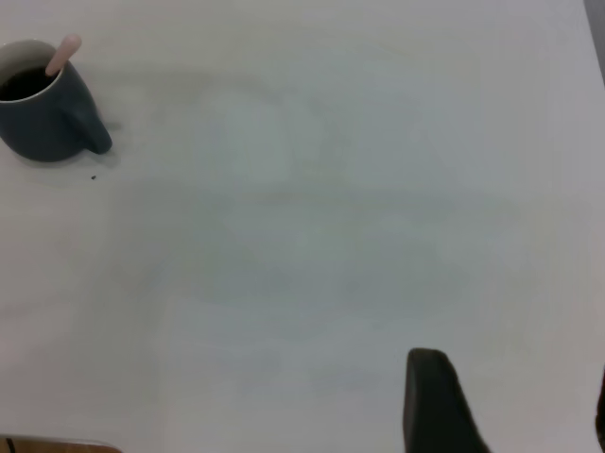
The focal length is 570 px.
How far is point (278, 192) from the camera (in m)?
0.551
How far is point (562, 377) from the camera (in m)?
0.467
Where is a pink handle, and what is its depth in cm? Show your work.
Location: (70, 44)
Edge pixels: (45, 73), (78, 35)
Size in pixels = √((78 − 45)² + (73 − 35)²) = 50 px
Actual size ≈ 4.5 cm
Depth = focal length × actual size / size in pixels = 570 × 4.5 / 50 = 51.3 cm
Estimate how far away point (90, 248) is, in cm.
52.0
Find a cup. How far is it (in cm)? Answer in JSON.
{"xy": [47, 126], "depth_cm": 52.8}
